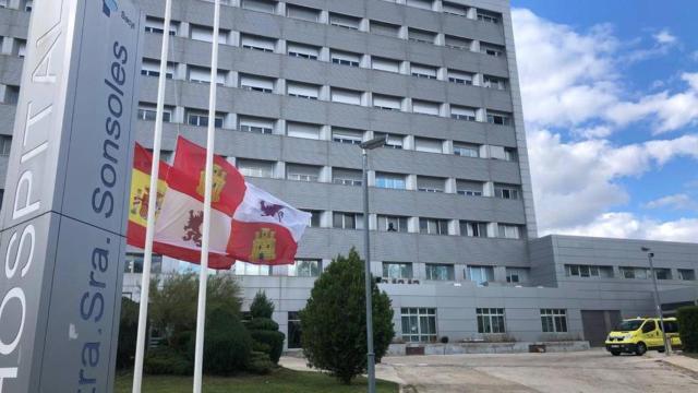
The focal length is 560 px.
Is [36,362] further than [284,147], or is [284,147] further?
[284,147]

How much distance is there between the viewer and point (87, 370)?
589 centimetres

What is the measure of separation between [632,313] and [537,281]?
27.6 feet

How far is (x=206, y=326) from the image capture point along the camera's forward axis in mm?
17906

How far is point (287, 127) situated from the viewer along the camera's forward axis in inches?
1754

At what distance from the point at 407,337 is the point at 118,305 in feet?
120

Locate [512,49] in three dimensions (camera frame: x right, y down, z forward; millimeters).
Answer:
(16284, -14650, 56406)

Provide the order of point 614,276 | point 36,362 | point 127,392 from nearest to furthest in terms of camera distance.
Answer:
point 36,362, point 127,392, point 614,276

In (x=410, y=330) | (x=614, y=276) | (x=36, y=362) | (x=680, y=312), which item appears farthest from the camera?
(x=614, y=276)

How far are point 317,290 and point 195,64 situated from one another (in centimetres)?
3094

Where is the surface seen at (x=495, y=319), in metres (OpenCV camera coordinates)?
(11.53, 9.65, 44.41)

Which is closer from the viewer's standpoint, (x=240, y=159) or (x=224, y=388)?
(x=224, y=388)

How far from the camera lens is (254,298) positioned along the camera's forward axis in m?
36.3

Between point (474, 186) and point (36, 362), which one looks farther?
point (474, 186)

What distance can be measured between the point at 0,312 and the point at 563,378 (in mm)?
18852

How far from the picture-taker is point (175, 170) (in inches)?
432

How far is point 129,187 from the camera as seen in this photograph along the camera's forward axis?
696cm

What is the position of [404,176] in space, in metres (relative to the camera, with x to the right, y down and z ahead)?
(4.62, -1.69, 47.41)

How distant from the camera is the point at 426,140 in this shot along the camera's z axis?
4959 centimetres

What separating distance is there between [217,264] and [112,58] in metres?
5.96

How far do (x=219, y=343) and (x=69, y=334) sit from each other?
466 inches

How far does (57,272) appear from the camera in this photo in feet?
18.3

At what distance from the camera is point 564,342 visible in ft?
135
